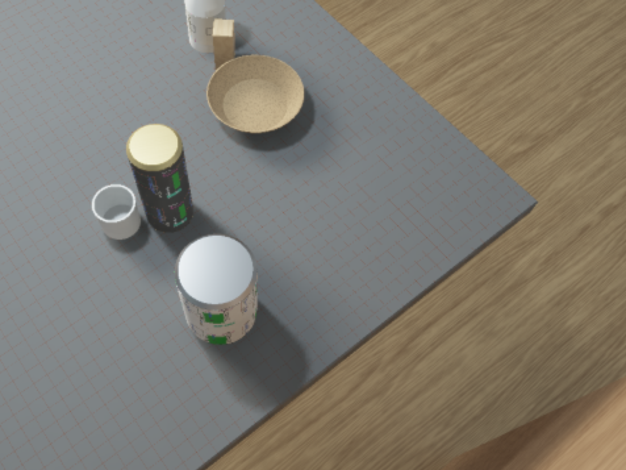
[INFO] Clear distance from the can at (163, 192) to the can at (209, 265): 6.7 cm
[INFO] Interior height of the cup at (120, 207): 3.9 cm
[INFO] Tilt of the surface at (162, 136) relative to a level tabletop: 0 deg
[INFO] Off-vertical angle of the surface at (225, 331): 0 deg
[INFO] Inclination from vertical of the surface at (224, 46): 0 deg
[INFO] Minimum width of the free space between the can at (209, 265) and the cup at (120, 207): 9.5 cm
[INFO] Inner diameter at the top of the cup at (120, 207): 4.2 cm
